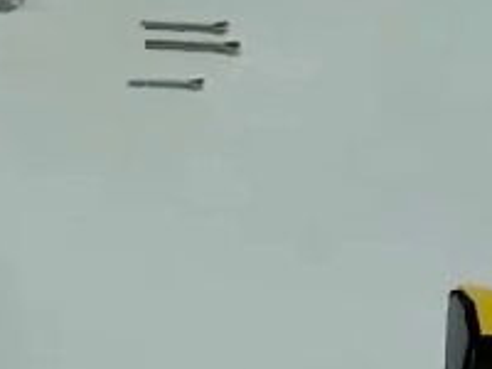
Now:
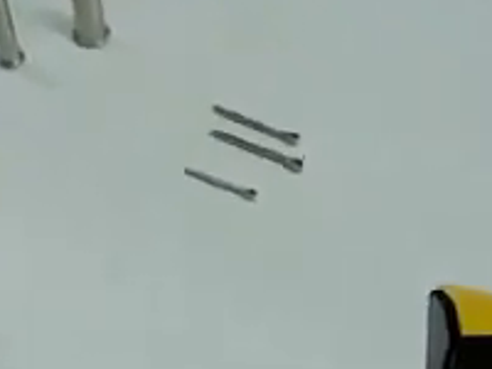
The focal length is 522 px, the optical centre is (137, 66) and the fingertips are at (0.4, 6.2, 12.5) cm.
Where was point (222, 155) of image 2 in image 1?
[159, 60]
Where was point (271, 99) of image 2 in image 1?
[192, 3]
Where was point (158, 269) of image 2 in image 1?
[131, 174]
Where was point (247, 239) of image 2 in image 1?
[203, 128]
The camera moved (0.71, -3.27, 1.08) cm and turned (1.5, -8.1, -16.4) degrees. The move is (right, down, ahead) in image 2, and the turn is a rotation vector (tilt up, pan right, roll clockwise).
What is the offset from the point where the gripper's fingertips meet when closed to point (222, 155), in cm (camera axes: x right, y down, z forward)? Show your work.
Same point in image 1: (159, 60)
Lens distortion: small
With the camera's turn undone = (159, 60) rotated by (-1.5, 8.1, 16.4) degrees = (232, 91)
Shift in y = 91 − 155 = -64 px
Pixels from centre = 91 − 66 = 25 px
Depth = (focal length × move down − pixels from centre × move ahead) / shift = (522 × (-3.27) − 25 × 1.08) / (-64) = (-1706.94 − 27) / (-64) = -1733.94 / (-64) = 27.1 cm
Right of the camera ≈ 4.5 cm
Down from the camera ≈ 4.8 cm
Offset = (right, down, depth) − fingertips = (4.5, 4.8, 27.1) − (0.4, 6.2, 12.5) = (4.1, -1.4, 14.6) cm
Between the fingers? no
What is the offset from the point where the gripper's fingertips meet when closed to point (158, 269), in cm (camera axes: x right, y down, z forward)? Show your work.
Same point in image 1: (131, 174)
Lens distortion: too large to triangulate
Depth ≈ 21.9 cm
Right of the camera ≈ 1.0 cm
Down from the camera ≈ 9.0 cm
Offset = (right, down, depth) − fingertips = (1.0, 9.0, 21.9) − (0.4, 6.2, 12.5) = (0.6, 2.8, 9.4) cm
Between the fingers? no
